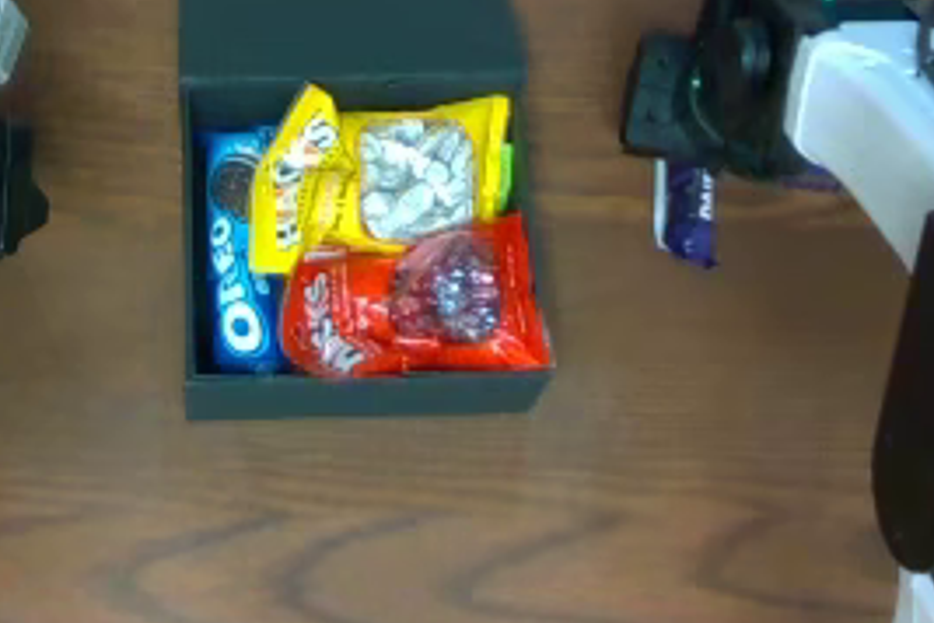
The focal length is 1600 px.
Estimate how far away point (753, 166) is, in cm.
88.9
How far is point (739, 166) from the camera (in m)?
0.89
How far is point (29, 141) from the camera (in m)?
0.76
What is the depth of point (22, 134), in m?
0.74
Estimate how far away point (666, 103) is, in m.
0.89
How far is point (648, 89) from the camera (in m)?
0.89
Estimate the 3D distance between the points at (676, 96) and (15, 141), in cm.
37.5
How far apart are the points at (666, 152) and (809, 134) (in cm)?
20.5
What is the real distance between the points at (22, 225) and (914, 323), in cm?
44.1
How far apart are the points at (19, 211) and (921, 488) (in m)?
0.47
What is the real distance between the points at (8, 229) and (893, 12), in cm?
40.7
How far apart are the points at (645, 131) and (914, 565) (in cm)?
38.5
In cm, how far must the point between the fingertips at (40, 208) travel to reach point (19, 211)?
1.6
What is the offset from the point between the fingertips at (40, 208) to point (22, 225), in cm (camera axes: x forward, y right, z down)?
-2.8, -0.5, 1.1
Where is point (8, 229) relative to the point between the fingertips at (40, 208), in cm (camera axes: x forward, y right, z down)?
-10.6, -0.1, 1.7
